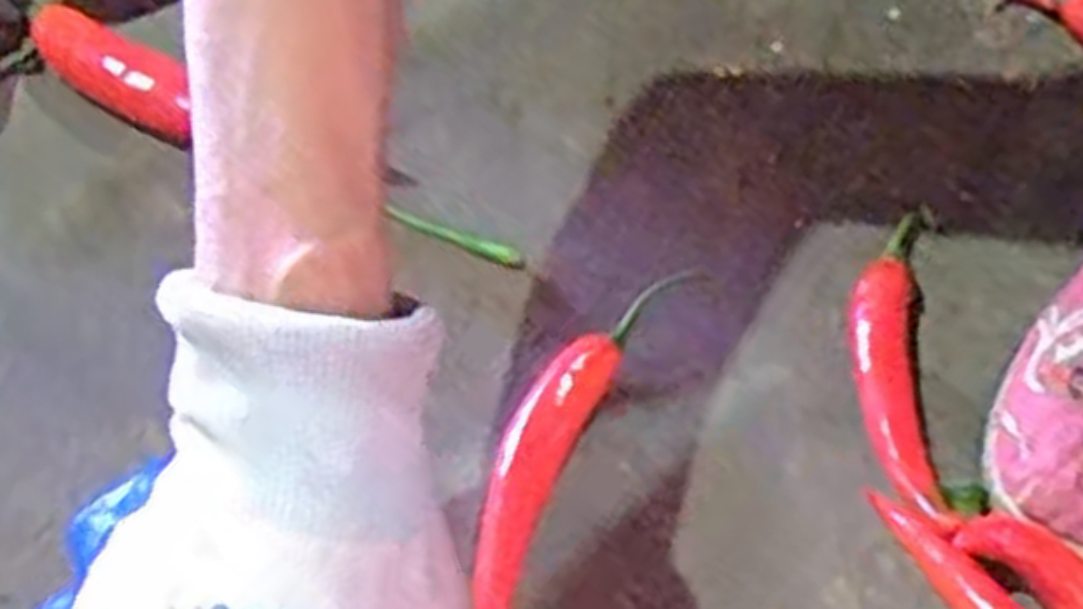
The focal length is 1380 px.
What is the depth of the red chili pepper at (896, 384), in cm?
44.0
